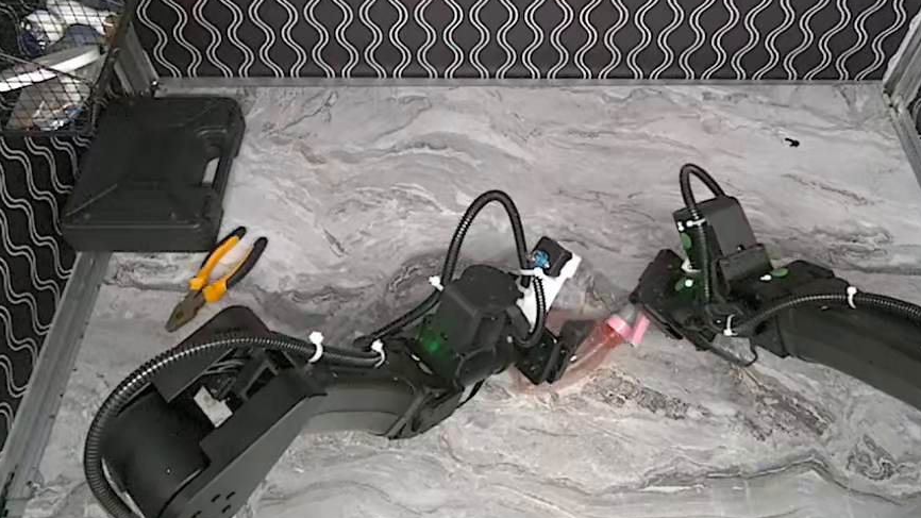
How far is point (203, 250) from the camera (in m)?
1.022
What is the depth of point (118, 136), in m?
1.092
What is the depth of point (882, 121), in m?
1.194
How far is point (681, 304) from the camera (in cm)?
80.6
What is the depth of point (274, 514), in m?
0.840
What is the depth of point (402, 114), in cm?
120.0
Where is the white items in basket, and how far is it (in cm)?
(65, 37), 88.1 cm
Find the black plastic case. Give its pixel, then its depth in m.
(155, 170), 1.058 m
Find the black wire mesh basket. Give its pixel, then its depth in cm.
(24, 35), 85.9 cm
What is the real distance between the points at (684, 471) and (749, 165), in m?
0.462
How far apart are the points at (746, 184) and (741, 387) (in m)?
0.301
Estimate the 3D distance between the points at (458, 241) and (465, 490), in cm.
32.1
